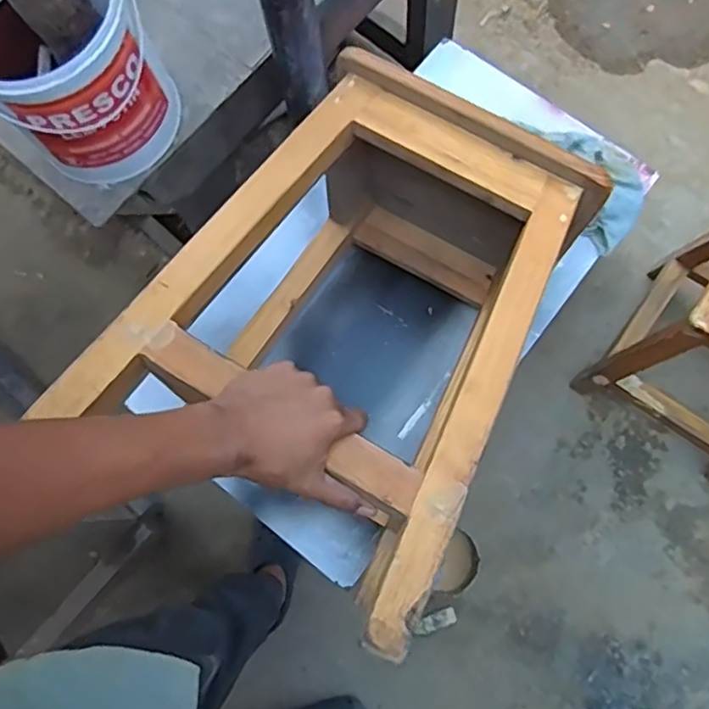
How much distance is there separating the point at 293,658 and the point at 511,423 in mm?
639

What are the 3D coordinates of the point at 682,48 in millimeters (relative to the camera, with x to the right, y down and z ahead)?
(825, -771, 1643)

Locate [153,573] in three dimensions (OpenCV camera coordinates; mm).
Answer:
(-384, 417, 1245)

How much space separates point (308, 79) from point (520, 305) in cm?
40.9

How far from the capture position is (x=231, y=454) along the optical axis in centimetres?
46.3

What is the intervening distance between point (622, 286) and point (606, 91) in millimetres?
539

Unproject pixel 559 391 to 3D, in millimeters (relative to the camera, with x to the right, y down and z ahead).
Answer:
(435, 78, 1394)

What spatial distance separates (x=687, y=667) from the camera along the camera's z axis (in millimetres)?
1252

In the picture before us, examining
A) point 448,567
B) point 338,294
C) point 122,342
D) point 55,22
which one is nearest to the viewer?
point 122,342

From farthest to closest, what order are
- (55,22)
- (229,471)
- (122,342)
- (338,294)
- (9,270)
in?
1. (9,270)
2. (338,294)
3. (55,22)
4. (122,342)
5. (229,471)

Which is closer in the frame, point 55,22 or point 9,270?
point 55,22

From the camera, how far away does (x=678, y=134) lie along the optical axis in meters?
1.566

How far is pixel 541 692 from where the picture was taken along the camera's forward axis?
125.5 cm

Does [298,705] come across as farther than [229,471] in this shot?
Yes

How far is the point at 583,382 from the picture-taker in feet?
4.505

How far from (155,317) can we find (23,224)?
1229 mm

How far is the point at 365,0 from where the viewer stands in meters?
0.886

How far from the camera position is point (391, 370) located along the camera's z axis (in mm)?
860

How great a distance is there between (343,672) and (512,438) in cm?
56.8

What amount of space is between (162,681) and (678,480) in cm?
113.7

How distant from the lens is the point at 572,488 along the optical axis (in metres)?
1.323

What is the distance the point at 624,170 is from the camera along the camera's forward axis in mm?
867

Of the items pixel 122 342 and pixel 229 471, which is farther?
pixel 122 342
